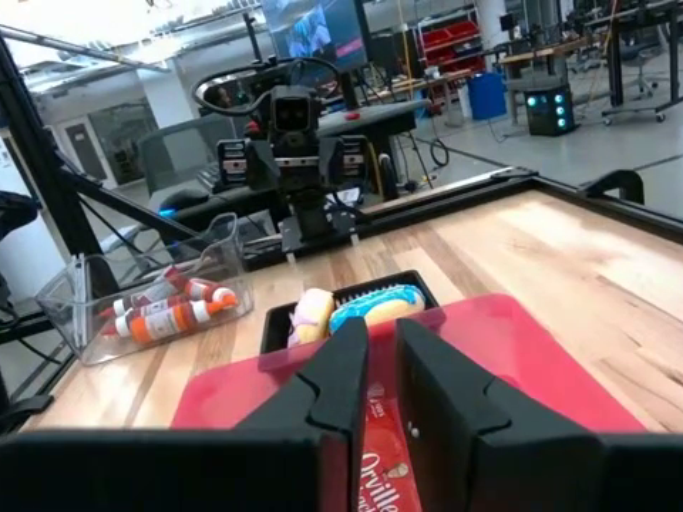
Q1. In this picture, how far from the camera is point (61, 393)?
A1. 54.0 cm

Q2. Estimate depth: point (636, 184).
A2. 62.6 cm

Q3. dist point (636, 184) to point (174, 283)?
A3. 63.1 cm

